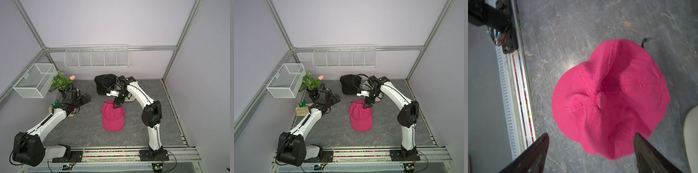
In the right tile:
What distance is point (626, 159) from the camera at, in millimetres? 235mm.
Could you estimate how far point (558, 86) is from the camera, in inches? 10.7in.
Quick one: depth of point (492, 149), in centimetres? 44.1cm.
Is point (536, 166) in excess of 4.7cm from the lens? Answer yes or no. Yes.
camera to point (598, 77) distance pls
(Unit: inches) 4.3in.
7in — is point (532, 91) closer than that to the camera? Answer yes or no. No.
